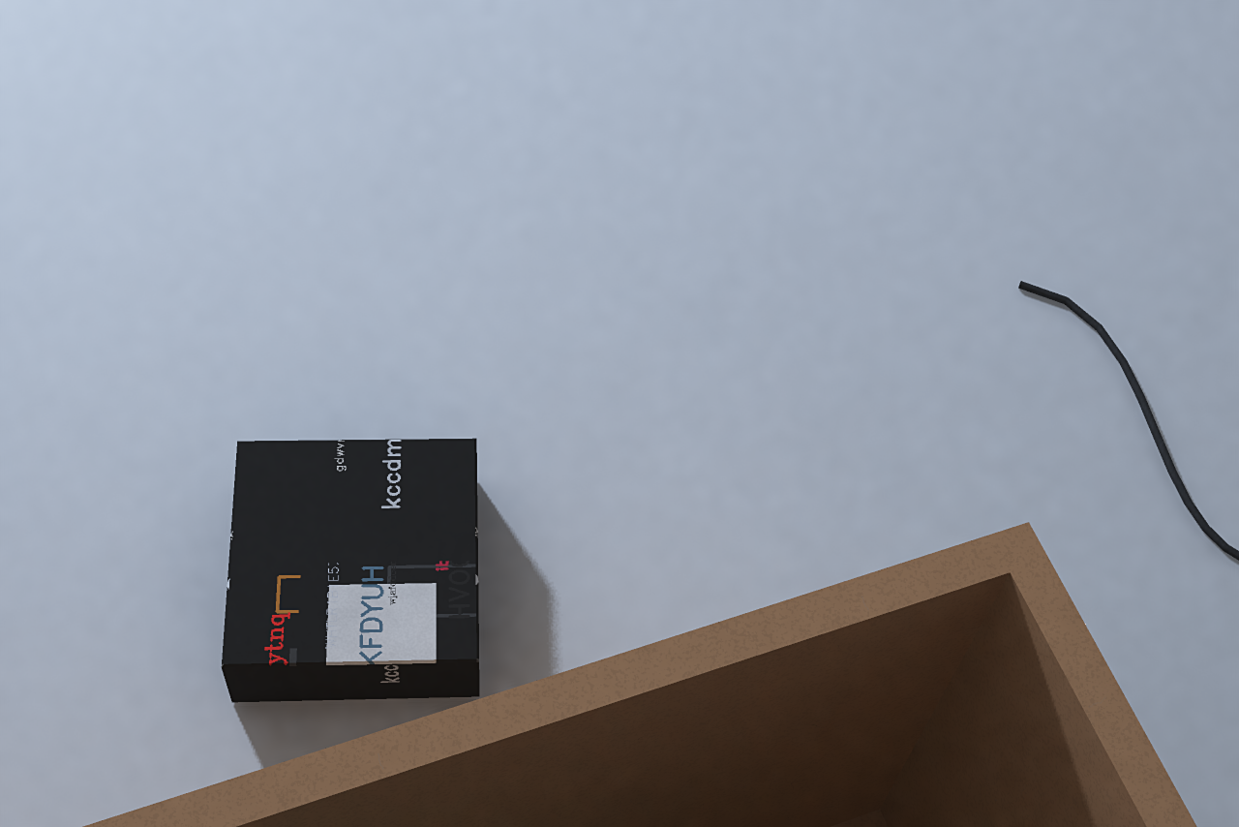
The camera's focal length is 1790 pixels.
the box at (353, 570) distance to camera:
57.5cm
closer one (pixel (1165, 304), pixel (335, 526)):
Pixel (335, 526)
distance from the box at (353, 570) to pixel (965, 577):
22.3cm
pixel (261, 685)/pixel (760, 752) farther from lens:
Pixel (261, 685)
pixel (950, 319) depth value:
67.9cm
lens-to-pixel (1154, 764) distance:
40.7cm
